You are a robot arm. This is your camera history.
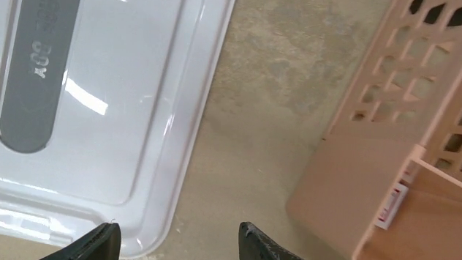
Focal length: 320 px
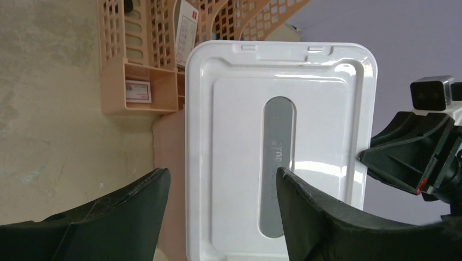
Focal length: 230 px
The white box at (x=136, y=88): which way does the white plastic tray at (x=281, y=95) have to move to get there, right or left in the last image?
left

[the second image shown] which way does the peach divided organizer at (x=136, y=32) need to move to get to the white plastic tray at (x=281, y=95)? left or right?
right

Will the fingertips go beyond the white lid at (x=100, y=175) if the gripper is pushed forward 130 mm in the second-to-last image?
yes

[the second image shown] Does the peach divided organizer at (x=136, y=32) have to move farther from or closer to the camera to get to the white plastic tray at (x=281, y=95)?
closer

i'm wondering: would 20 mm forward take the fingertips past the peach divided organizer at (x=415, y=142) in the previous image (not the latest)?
no

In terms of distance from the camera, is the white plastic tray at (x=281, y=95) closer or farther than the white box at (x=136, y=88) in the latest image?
closer

